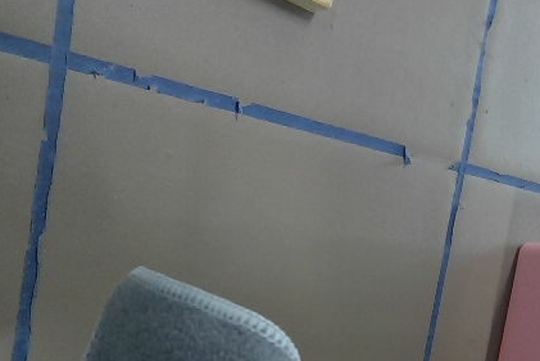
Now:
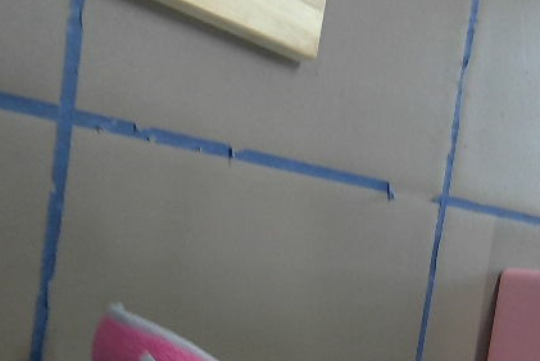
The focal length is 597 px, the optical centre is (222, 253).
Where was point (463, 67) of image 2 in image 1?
[487, 28]
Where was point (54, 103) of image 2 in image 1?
[47, 44]
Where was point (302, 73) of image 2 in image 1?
[315, 25]
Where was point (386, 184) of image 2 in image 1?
[402, 148]
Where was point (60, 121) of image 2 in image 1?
[53, 63]
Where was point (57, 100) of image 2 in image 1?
[50, 41]
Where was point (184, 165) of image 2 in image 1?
[186, 117]
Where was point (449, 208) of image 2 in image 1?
[468, 177]
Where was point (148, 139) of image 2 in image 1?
[148, 88]
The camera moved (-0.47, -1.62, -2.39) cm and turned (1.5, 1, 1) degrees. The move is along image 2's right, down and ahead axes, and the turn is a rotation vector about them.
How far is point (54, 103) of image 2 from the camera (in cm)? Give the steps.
Same point in image 1: (47, 44)
Lens distortion: small
Without the rotation = (47, 44) rotated by (-1.5, -1, -1) degrees = (34, 63)
Shift in y = 63 - 103 = -40 px
Pixels from centre = 63 - 253 = -190 px
Depth = (focal length * move down - pixels from centre * move ahead) / shift = (597 * (-1.62) - (-190) * (-2.39)) / (-40) = (-967.14 - 454.1) / (-40) = -1421.24 / (-40) = 35.5 cm
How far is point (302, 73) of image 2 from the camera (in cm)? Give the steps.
Same point in image 1: (315, 25)
Lens distortion: small
Without the rotation = (315, 25) rotated by (-1.5, -1, -1) degrees = (300, 42)
Shift in y = 42 - 73 = -31 px
Pixels from centre = 42 - 253 = -211 px
Depth = (focal length * move down - pixels from centre * move ahead) / shift = (597 * (-1.62) - (-211) * (-2.39)) / (-31) = (-967.14 - 504.29) / (-31) = -1471.43 / (-31) = 47.5 cm
